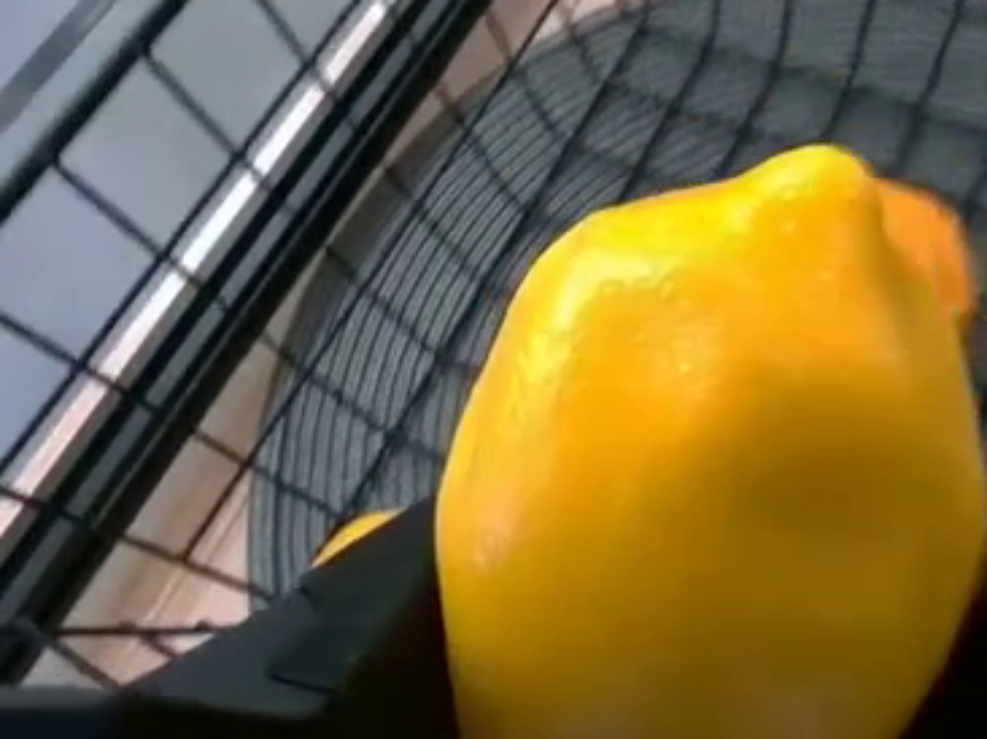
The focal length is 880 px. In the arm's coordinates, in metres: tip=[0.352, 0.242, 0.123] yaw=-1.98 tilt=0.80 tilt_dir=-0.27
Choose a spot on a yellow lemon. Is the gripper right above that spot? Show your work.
Yellow lemon: pixel (715, 484)
Going straight down, the gripper lands at: (679, 521)
Offset right in the picture ≈ 0.005 m
Offset up in the picture ≈ -0.009 m (measured parallel to the ground, though from here the point appears above the landing spot)
Picture right, in the arm's axes = (cos(yaw), sin(yaw)) = (cos(-1.98), sin(-1.98)) = (-0.398, -0.917)
Picture up, in the arm's axes = (-sin(yaw), cos(yaw)) = (0.917, -0.398)
Move = offset right · picture right + offset up · picture up = 0.005 · (-0.398, -0.917) + (-0.009) · (0.917, -0.398) = (-0.010, -0.001) m
Goal = tip + move = (0.352, 0.242) + (-0.010, -0.001) = (0.342, 0.241) m
Distance to move = √((-0.010)² + (-0.001)²) = 0.010 m
Lined up (within 0.02 m)? 0.010 < 0.02, so yes
